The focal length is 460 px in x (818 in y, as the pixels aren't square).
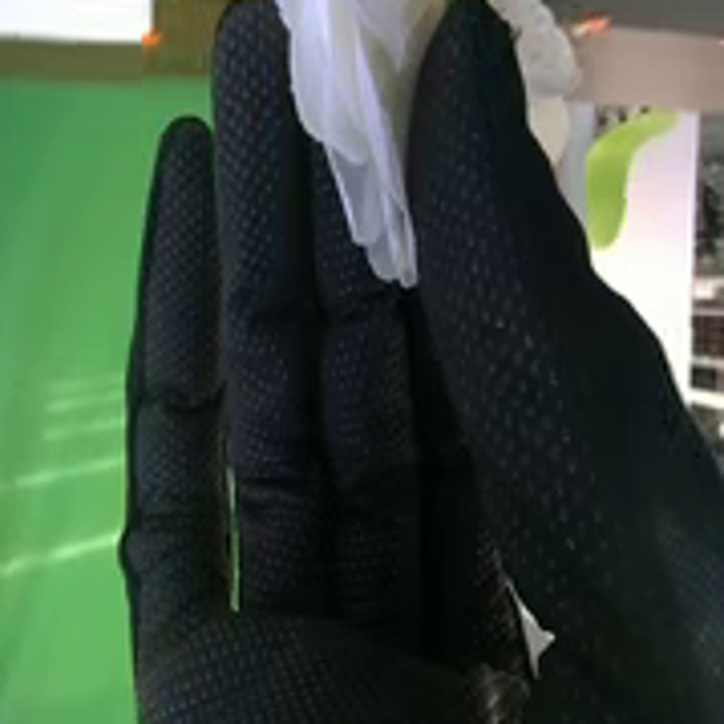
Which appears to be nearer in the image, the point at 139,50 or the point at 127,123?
the point at 139,50

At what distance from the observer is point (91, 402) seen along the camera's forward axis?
1.09 metres

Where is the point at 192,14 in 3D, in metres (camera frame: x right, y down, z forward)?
(-0.095, -0.109, 0.254)

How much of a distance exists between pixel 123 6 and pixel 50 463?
1.06 m

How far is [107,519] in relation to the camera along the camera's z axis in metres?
1.13

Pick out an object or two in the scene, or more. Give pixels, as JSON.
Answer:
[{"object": "white flower", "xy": [357, 82]}]

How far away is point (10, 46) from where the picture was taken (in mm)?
254

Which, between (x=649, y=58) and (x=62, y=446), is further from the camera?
(x=62, y=446)

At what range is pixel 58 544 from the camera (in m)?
1.08

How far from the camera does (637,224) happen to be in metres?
3.15

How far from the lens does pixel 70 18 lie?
237mm

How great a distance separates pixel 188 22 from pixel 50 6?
68mm

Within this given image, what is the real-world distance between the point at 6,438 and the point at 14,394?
0.06m

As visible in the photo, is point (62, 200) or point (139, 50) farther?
point (62, 200)

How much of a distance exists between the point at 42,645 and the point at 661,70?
1.34 m

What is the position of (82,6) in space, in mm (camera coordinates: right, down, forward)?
(-144, -103, 230)

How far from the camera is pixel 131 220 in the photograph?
1.10 meters

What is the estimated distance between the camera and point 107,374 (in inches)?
43.55
